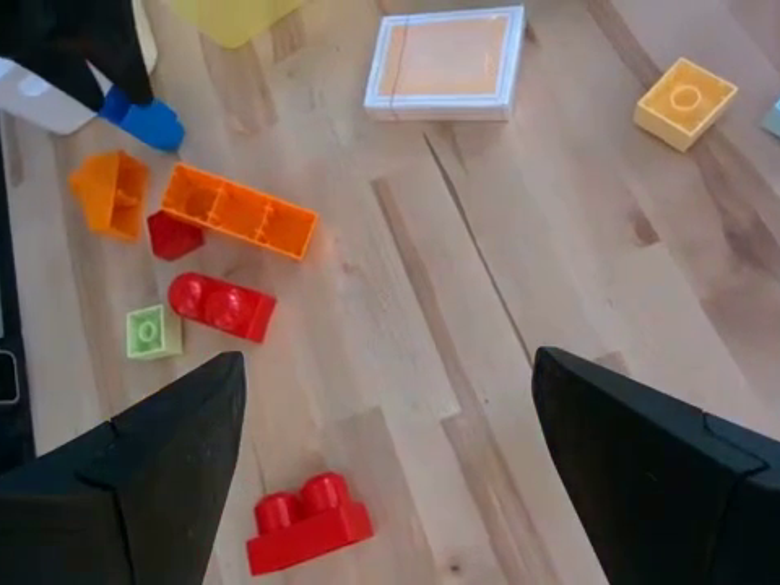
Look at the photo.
From the camera's view, to sweep the pink card pack away from the gripper, do you sweep to the left?
=> no
Moving your eyes downward from the top of the picture, which do you hit first: the red block at (307, 524) or the pink card pack?
=> the pink card pack
Which side of the pink card pack, left or right in the camera view, faces away from the red block at (307, 524)?
=> right
